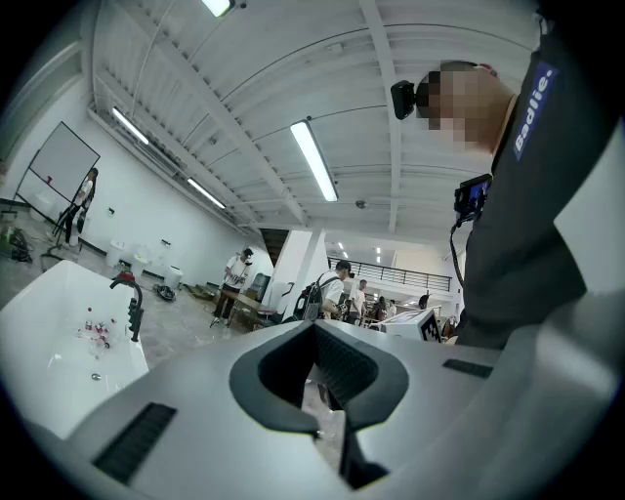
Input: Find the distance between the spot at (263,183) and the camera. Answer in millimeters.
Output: 2895
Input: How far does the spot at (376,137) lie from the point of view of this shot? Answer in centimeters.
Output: 139.4
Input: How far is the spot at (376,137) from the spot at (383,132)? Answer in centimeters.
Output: 10.2
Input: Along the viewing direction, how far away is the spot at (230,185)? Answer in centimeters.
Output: 328.8
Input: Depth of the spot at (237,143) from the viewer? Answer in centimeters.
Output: 174.6
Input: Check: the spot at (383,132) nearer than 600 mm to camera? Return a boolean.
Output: false
